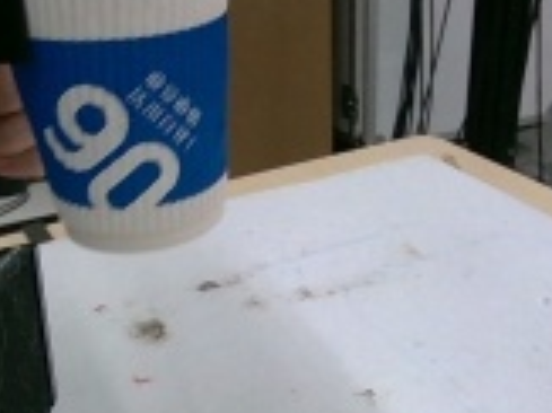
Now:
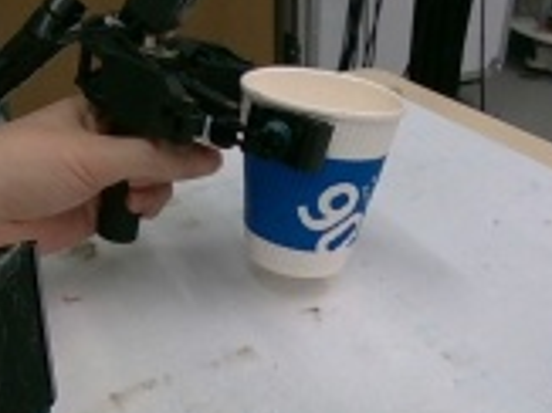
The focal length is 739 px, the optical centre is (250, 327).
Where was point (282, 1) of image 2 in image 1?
[339, 55]
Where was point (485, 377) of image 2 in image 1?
out of view
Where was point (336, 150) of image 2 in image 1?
moved
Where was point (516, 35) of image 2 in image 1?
out of view
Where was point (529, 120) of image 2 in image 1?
out of view
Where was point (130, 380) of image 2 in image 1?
out of view
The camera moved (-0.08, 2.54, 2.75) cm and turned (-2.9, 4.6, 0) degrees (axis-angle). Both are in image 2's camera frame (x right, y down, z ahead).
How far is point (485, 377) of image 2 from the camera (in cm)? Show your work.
Match in image 1: out of view, so can't triangulate
Estimated depth ≈ 35.1 cm
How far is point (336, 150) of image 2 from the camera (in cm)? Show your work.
Match in image 1: it moved, so can't triangulate
Estimated depth ≈ 34.7 cm
